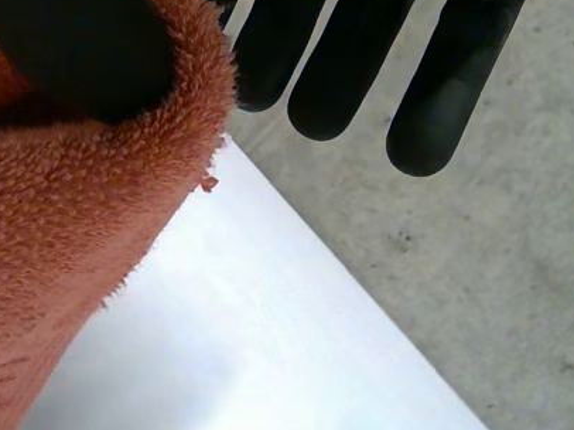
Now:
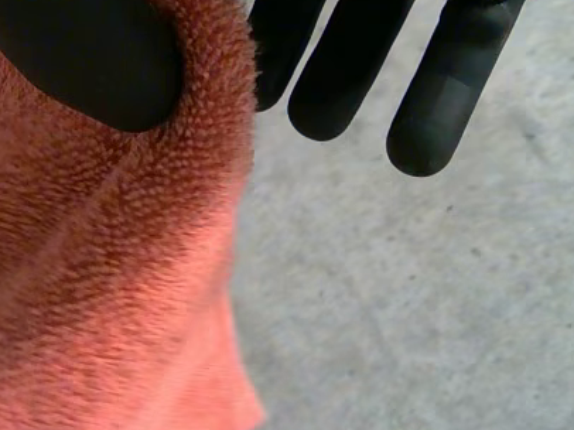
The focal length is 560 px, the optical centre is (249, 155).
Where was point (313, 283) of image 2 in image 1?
out of view
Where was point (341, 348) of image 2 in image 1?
out of view
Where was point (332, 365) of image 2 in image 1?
out of view
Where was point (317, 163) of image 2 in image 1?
out of view
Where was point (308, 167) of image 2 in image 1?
out of view
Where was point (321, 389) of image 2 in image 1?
out of view
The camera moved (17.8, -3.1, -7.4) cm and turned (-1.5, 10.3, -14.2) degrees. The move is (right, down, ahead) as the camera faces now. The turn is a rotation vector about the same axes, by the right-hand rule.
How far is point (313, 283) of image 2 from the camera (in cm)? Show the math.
Match in image 1: out of view, so can't triangulate
Depth ~ 67.1 cm
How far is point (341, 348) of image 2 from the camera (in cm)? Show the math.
Match in image 1: out of view, so can't triangulate
Depth ~ 65.8 cm
